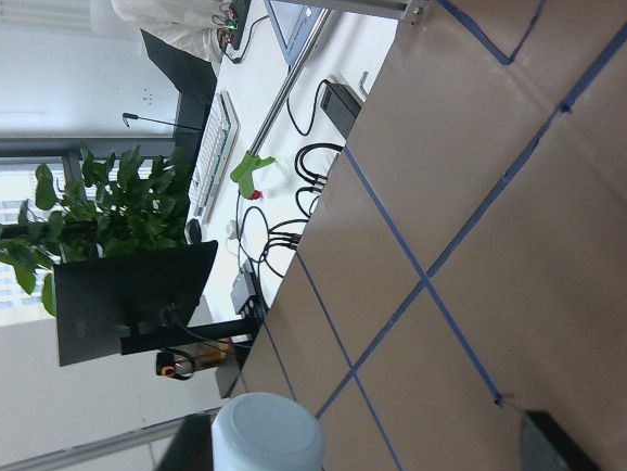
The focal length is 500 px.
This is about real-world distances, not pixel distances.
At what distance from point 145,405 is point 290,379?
1710mm

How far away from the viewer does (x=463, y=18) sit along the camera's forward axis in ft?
1.674

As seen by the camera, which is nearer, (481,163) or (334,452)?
(481,163)

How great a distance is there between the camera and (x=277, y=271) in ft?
3.548

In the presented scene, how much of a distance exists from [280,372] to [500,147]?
0.687m

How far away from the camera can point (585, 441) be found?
0.438 metres

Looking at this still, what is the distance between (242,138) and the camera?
125.3 centimetres

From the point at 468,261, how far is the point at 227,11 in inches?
37.49

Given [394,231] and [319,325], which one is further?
[319,325]

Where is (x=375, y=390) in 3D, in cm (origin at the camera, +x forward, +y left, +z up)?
(71.9, -8.9, -22.2)

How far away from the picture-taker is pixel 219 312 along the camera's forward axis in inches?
60.72

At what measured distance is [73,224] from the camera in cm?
288.7

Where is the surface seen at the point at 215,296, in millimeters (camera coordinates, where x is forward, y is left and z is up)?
(1573, 305, -191)

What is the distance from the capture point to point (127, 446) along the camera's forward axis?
1.301m

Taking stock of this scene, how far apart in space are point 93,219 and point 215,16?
1842mm

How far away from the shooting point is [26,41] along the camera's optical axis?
127.17 inches

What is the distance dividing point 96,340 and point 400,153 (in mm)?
916

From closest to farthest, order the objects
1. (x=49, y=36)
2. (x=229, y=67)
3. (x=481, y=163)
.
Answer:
(x=481, y=163) → (x=229, y=67) → (x=49, y=36)

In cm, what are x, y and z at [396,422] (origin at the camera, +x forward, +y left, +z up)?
(68.4, -11.3, -25.6)

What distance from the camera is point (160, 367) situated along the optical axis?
1.382 metres

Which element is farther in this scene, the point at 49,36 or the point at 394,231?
the point at 49,36

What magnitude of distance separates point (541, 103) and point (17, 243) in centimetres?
289.8

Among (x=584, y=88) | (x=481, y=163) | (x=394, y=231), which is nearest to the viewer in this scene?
(x=584, y=88)
